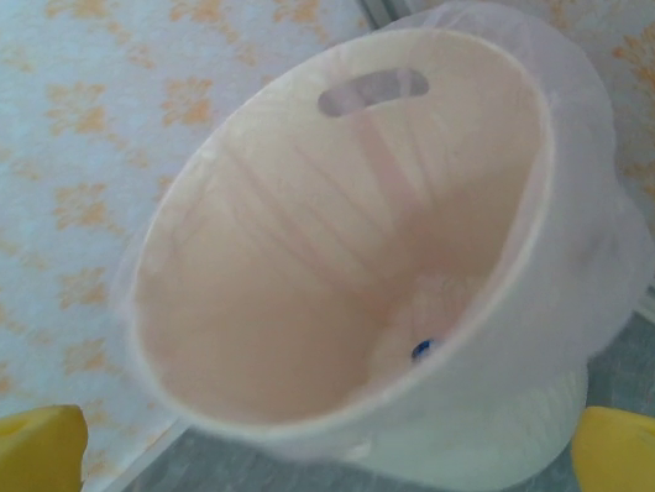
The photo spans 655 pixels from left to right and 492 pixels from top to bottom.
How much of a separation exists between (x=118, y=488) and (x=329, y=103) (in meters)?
0.580

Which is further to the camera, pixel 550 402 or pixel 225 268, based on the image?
pixel 225 268

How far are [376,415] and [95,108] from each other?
1.227 ft

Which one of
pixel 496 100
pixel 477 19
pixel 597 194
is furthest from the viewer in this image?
pixel 496 100

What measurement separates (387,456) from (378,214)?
0.831ft

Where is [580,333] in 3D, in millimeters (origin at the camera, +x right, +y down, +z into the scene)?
(113, 39, 215)

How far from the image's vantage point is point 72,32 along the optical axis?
386mm

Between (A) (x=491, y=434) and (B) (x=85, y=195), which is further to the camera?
(B) (x=85, y=195)

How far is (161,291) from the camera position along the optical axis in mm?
320

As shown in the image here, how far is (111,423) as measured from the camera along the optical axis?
0.614 metres

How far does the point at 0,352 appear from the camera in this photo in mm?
497

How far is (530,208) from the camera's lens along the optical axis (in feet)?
0.610

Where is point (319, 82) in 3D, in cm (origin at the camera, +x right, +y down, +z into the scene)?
(-0.6, -12.1, 35.6)

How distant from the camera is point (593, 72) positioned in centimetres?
22.5

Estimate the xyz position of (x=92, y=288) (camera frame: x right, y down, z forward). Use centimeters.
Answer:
(-24.9, 4.5, 50.9)

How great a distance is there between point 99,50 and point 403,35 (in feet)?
0.847

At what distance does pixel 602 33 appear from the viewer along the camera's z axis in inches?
11.98

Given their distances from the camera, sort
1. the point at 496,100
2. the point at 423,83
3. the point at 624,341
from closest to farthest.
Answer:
the point at 496,100 → the point at 423,83 → the point at 624,341

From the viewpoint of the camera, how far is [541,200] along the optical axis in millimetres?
184

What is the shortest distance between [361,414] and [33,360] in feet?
1.553

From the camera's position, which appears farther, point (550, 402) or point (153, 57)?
point (153, 57)

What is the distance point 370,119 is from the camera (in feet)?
1.248

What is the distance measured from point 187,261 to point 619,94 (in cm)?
32.6
